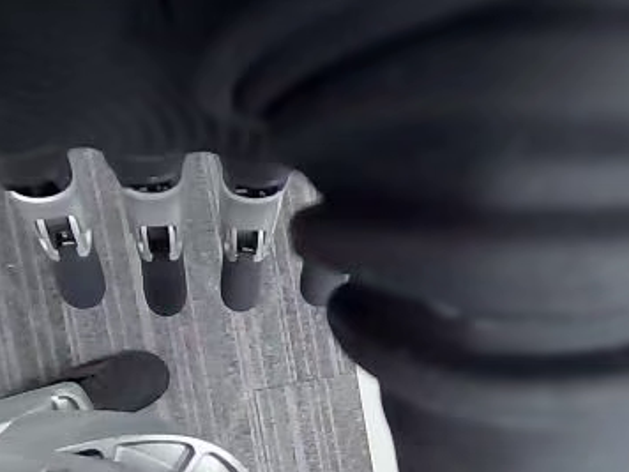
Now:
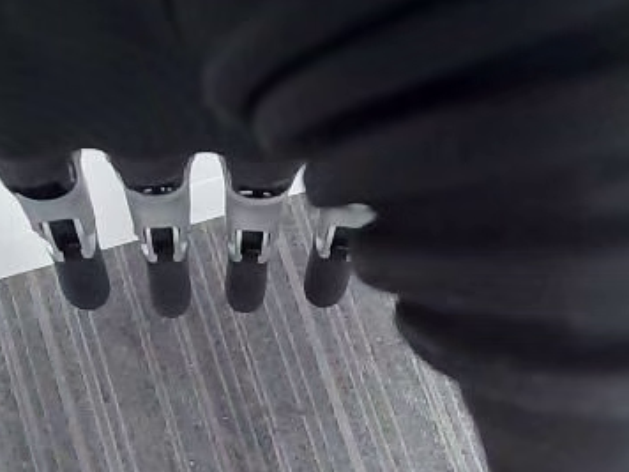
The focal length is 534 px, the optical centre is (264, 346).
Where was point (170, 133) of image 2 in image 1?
on the gripper
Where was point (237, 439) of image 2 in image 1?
[21, 292]
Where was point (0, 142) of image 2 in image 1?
on the gripper
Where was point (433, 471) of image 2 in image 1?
[222, 356]
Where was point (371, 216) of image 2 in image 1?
on the gripper
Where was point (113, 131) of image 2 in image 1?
on the gripper
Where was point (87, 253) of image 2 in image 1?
on the gripper
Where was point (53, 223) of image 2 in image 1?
on the gripper
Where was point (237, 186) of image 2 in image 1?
on the gripper
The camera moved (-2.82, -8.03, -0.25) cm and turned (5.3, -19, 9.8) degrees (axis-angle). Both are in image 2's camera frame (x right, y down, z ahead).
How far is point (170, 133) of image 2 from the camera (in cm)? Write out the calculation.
In image 1: it moves with the camera, so can't triangulate
Depth ≈ 8.2 cm
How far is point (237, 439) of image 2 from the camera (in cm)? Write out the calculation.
In image 1: (21, 292)
Lens distortion: small
Without the rotation = (21, 292) rotated by (-5.3, 19, -9.8) degrees = (212, 368)
Parallax in y = 368 - 439 = -71 px
Pixels from centre = 368 - 346 = 22 px
Depth = (focal length · move down - pixels from centre · move ahead) / parallax = (534 · (-8.03) - 22 · (-0.25)) / (-71) = (-4288.02 - (-5.5)) / (-71) = -4282.52 / (-71) = 60.3 cm
